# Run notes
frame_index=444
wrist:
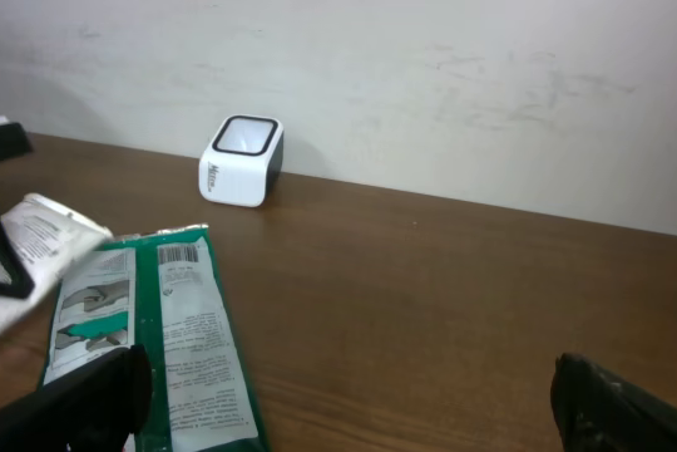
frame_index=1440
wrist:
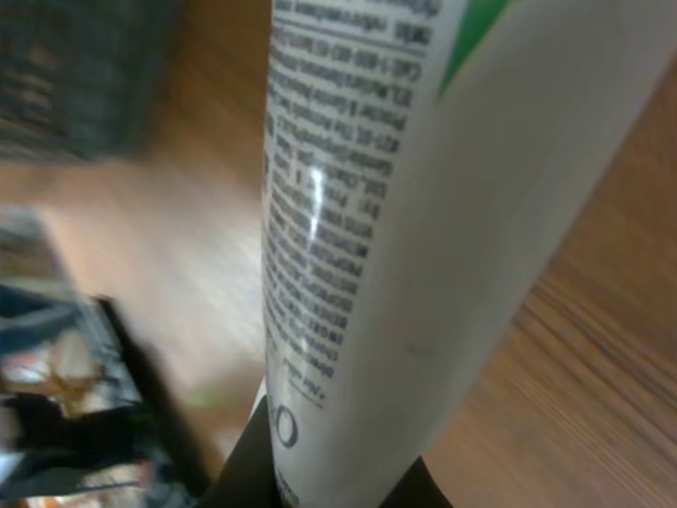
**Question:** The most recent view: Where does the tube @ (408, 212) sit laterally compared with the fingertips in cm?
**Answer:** right by 1.2 centimetres

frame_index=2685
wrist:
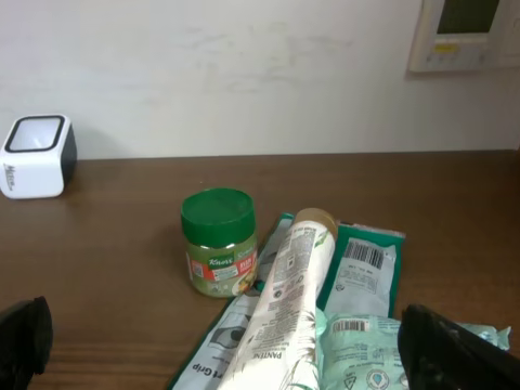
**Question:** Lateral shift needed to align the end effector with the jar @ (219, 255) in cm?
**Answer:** right by 0.2 centimetres

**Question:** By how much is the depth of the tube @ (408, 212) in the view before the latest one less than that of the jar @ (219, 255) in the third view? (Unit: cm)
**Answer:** 23.9 centimetres

